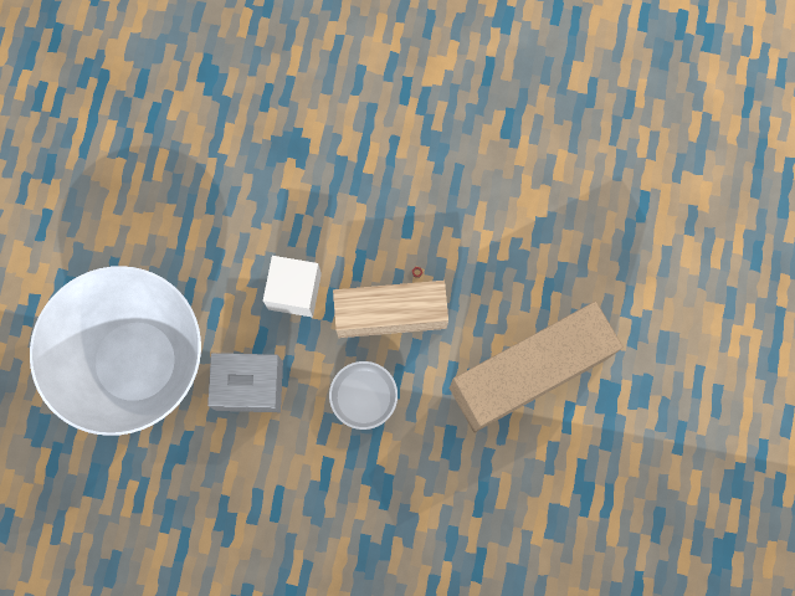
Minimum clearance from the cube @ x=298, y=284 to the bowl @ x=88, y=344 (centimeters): 7 cm
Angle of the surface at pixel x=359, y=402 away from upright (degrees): 90°
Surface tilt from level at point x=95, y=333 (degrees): 58°
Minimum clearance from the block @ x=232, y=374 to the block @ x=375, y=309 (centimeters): 6 cm
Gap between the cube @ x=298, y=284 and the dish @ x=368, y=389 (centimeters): 6 cm
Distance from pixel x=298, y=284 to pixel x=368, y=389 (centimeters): 12 cm
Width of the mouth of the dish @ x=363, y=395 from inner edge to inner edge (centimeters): 6 cm
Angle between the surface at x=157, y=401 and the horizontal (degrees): 59°
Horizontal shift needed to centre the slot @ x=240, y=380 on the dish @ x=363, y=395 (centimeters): 11 cm
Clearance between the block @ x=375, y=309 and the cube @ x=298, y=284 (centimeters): 2 cm
